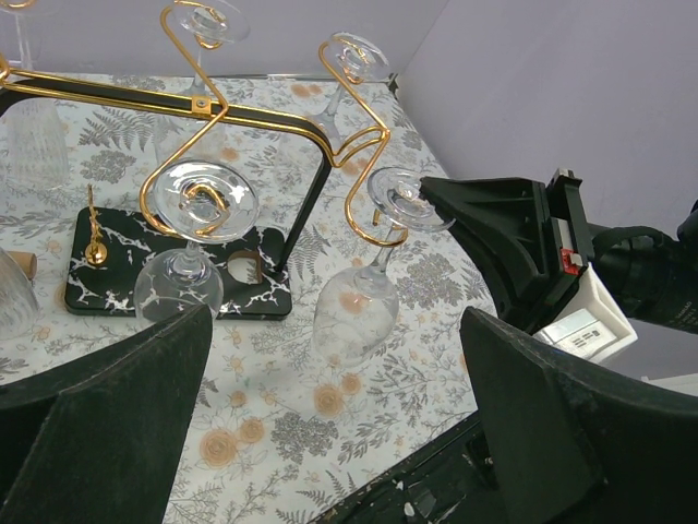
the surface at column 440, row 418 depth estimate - 60.8 cm
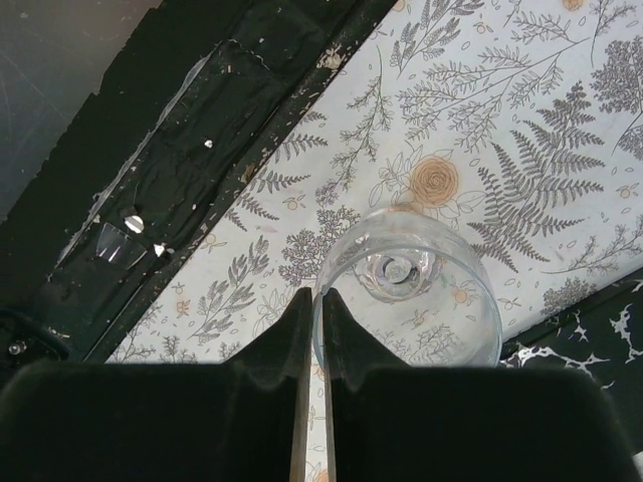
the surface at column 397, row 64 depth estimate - 30.6 cm
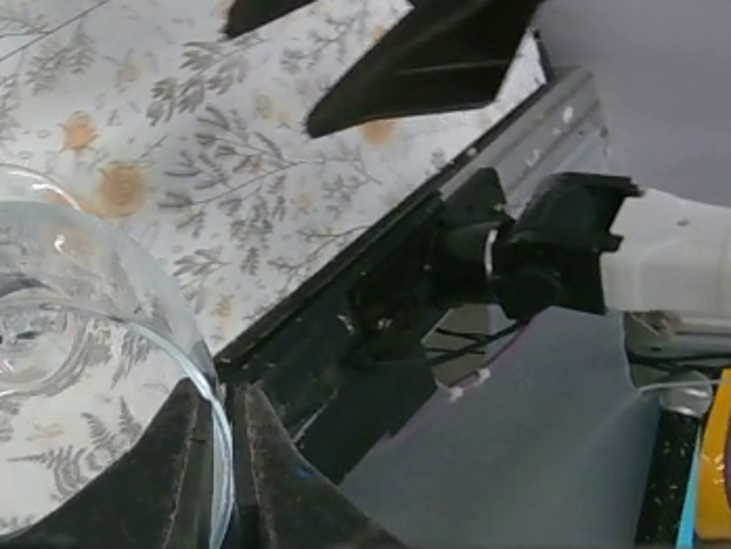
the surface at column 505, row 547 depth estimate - 72.1 cm
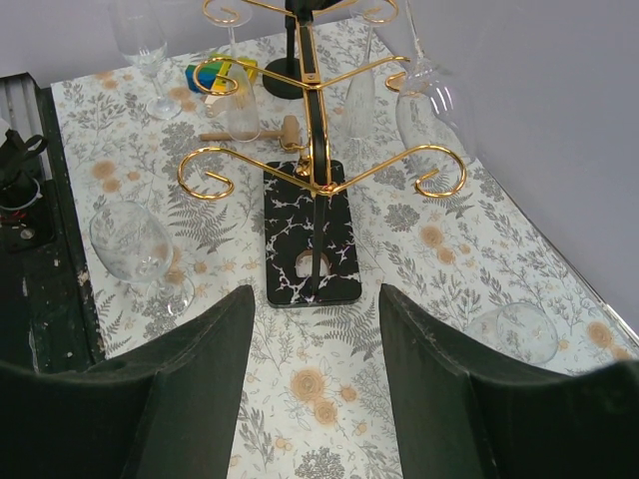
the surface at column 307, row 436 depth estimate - 49.7 cm
